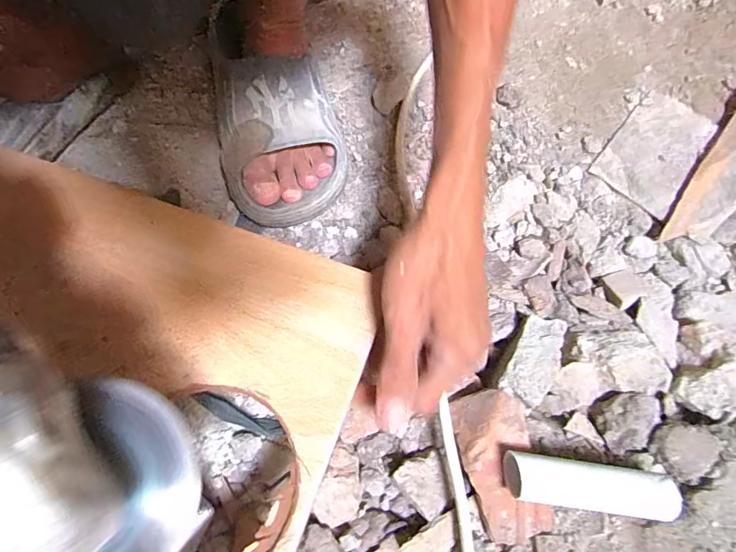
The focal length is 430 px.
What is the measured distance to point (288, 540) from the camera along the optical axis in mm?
249

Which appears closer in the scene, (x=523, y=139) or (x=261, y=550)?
(x=261, y=550)

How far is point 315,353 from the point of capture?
0.295 metres

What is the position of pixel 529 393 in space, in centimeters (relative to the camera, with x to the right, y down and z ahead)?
(13.2, 9.6, 35.0)

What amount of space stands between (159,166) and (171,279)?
0.677 ft

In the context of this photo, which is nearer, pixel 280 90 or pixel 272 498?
pixel 272 498

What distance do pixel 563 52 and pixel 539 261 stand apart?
308 millimetres

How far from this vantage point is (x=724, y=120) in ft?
1.636

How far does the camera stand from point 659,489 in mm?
309

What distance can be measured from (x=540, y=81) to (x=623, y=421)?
1.316 feet

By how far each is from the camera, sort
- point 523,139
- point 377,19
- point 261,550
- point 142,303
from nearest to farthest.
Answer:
point 261,550 → point 142,303 → point 523,139 → point 377,19

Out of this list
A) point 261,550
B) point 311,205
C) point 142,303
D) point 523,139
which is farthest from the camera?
point 523,139

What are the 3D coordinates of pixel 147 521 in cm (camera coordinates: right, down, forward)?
(-9.7, 10.8, 18.9)

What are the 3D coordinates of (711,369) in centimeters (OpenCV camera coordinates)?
(29.4, 8.0, 36.6)

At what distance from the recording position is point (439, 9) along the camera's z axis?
0.293m

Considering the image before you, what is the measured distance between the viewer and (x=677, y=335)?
39.8 centimetres

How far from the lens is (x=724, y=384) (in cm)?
35.7

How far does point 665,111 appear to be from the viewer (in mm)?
504

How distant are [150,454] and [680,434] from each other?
1.239ft

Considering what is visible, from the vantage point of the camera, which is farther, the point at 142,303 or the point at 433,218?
the point at 142,303

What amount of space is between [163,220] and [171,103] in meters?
0.240

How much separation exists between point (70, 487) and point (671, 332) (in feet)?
1.510

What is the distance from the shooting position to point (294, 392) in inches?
11.15
